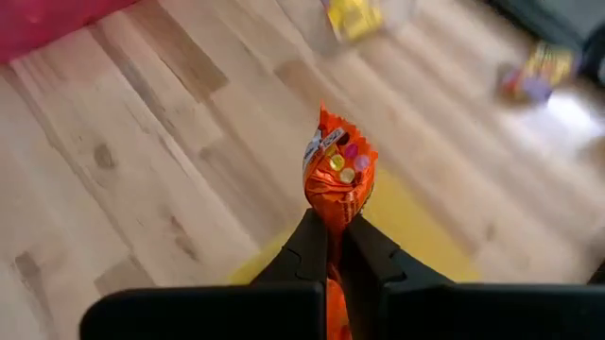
Seen from the camera, the surface at (173,268) lies at a depth of twenty-eight centimetres.
Along the optical axis, the surface at (166,263) lies beyond the surface at (343,279) by nineteen centimetres.
Between the surface at (124,80) and the surface at (193,221), the one that lies farther from the camera is the surface at (124,80).
